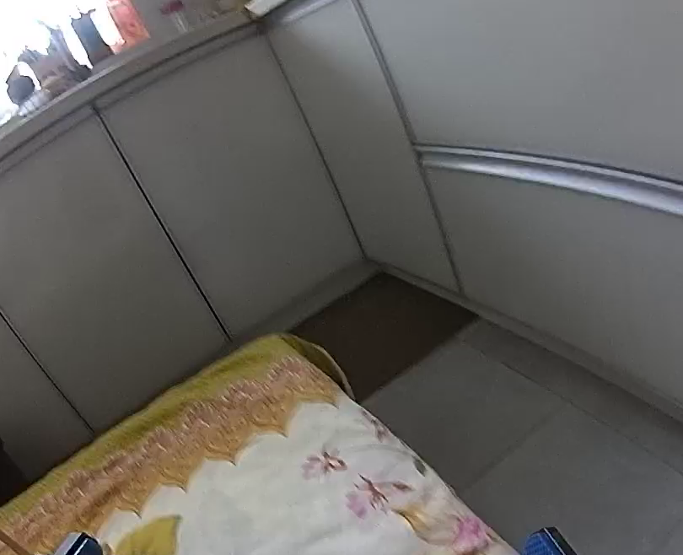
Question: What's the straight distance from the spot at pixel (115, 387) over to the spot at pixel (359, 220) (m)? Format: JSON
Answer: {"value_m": 0.692}

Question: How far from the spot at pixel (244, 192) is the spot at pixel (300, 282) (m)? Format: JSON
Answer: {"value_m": 0.268}

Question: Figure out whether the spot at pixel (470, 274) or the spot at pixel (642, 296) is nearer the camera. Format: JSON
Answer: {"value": "spot at pixel (642, 296)"}

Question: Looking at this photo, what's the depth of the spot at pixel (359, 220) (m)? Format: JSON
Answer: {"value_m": 1.250}

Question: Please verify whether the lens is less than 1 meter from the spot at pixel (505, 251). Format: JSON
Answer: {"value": true}

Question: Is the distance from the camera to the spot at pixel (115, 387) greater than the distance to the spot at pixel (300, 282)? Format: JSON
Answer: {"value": false}

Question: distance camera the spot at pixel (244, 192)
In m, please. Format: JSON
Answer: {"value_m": 1.144}

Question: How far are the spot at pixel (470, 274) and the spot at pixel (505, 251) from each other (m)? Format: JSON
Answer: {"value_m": 0.140}

